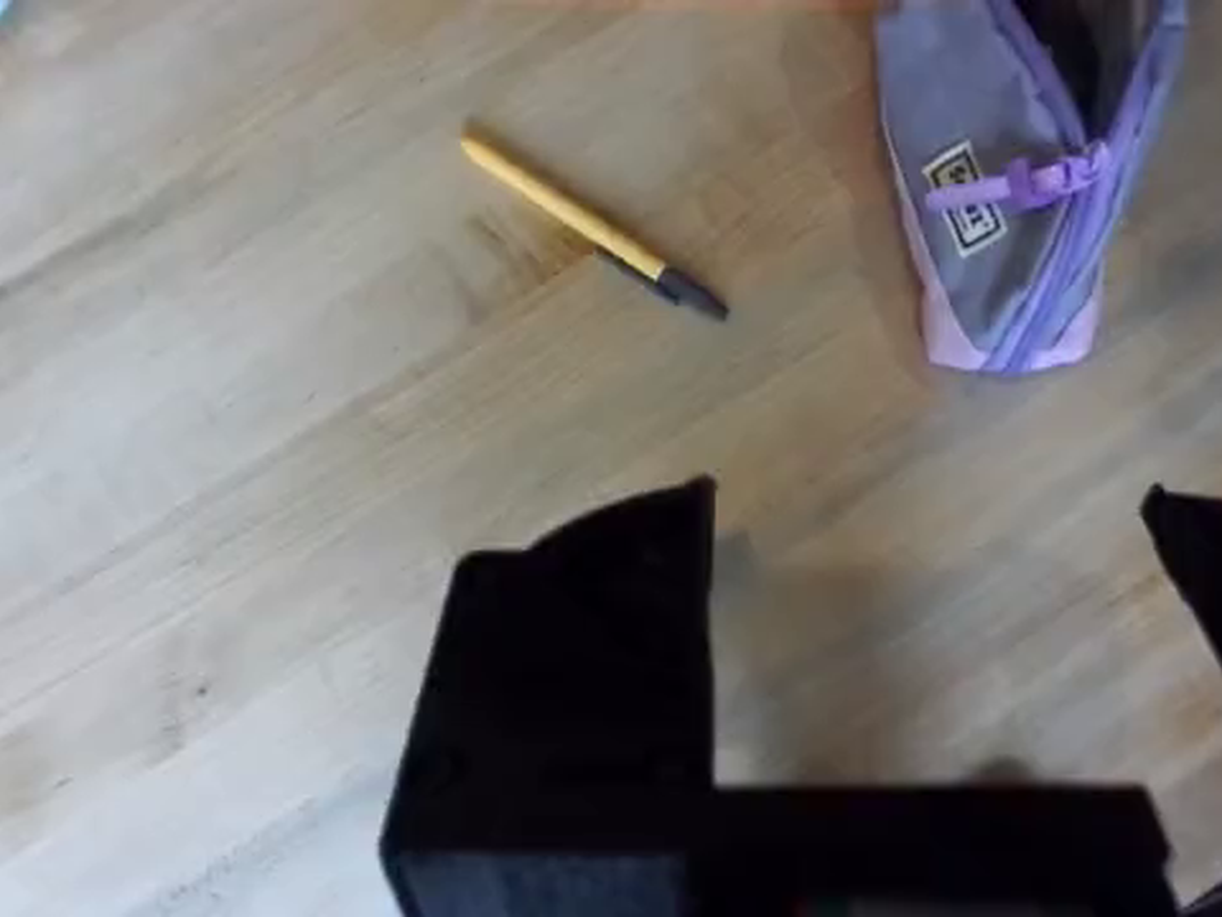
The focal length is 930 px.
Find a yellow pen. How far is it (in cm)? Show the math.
Position in the image: (627, 253)
Endpoints: (462, 138), (721, 318)
Apparent size = √((721 − 462)² + (318 − 138)²) = 315 px
Actual size ≈ 14.6 cm
Depth = focal length × actual size ÷ apparent size = 930 × 14.6 ÷ 315 = 43.1 cm
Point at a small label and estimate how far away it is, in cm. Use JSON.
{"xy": [976, 225], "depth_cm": 35.5}
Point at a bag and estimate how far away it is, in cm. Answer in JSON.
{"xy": [1022, 80], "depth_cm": 34.9}
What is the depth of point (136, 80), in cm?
44.4
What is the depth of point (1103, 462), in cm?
39.5
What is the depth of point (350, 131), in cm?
43.4
